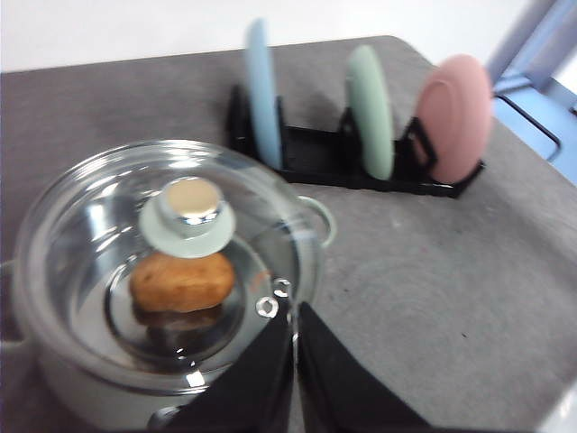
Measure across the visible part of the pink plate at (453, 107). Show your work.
Actual size ≈ 19.0 cm
Endpoints: (453, 57), (453, 182)
Size in pixels = 182 - 57 = 125 px
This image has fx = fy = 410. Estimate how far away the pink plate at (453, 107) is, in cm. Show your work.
Distance = focal length * actual size / size in pixels = 410 * 19.0 / 125 = 62.3 cm
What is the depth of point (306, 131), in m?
0.703
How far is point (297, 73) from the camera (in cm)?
85.4
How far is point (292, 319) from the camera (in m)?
0.115
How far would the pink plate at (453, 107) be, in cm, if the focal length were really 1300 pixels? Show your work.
Distance = focal length * actual size / size in pixels = 1300 * 19.0 / 125 = 197.6 cm
